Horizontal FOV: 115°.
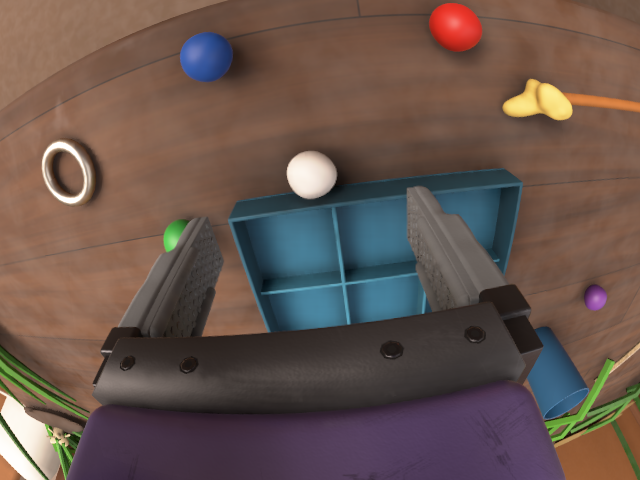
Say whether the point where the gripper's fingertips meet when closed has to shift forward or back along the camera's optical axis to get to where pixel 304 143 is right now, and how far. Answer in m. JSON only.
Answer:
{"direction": "forward", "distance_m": 0.068}

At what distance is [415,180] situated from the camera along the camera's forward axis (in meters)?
0.227

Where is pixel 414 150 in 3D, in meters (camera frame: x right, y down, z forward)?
(0.070, -0.067, 0.225)

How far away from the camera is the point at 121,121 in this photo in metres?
0.204

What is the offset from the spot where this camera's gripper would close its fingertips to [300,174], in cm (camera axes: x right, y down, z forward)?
(-0.7, -3.6, 5.0)

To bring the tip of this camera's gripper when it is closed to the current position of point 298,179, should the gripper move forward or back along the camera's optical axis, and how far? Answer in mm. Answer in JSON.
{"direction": "forward", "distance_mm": 52}

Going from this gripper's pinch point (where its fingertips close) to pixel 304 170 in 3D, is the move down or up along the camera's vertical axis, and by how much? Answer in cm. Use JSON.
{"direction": "up", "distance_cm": 3.8}

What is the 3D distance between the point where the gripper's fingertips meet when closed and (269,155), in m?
0.096

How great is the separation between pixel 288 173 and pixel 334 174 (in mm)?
31

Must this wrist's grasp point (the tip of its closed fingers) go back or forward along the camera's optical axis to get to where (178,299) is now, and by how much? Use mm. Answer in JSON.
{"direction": "back", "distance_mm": 44}

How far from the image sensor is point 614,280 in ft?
1.024

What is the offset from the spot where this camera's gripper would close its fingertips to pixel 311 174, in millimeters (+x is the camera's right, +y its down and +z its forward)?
(0, -35, 47)

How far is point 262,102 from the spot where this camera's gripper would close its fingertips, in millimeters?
108

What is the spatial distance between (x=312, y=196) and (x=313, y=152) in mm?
29

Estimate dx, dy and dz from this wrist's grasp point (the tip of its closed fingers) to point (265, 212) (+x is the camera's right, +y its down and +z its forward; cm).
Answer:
(-3.2, -1.2, 6.4)

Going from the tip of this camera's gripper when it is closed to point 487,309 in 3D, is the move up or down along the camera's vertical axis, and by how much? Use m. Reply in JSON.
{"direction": "down", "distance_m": 0.022}

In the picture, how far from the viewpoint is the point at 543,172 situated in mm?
232

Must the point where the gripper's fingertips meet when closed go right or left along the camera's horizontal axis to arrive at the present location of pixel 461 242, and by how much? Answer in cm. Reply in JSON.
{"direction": "right", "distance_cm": 5.3}

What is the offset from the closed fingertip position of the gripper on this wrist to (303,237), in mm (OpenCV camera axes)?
(-8, 4, 107)

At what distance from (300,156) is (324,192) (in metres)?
0.029
